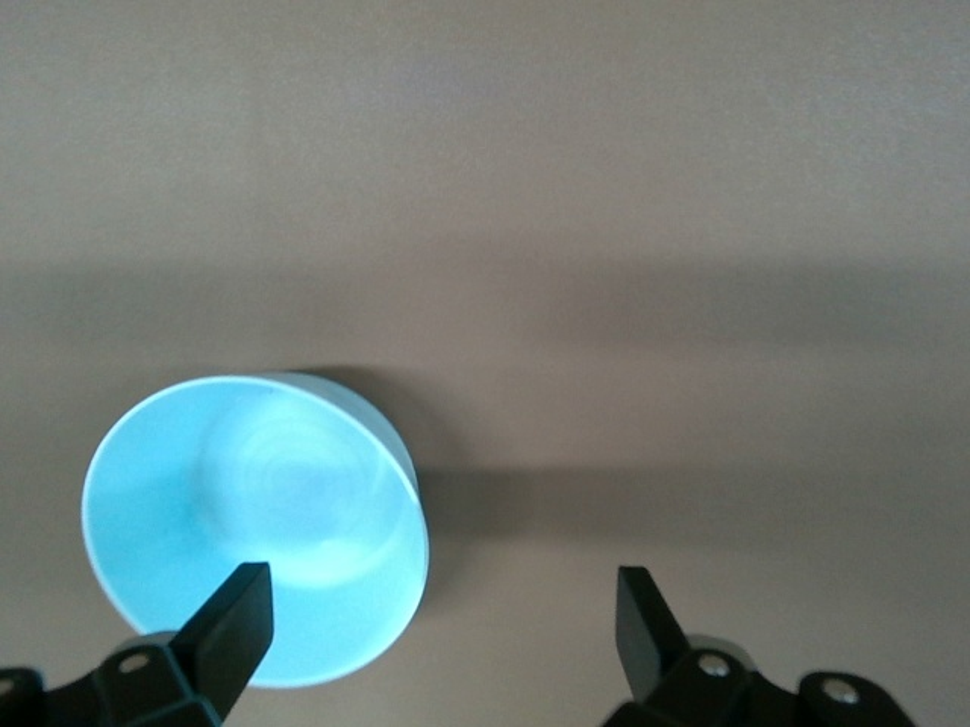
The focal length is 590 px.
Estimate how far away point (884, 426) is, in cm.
22.0
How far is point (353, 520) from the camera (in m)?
0.24
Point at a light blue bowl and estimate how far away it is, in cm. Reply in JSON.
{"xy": [278, 468], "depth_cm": 23.7}
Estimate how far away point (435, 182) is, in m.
0.21
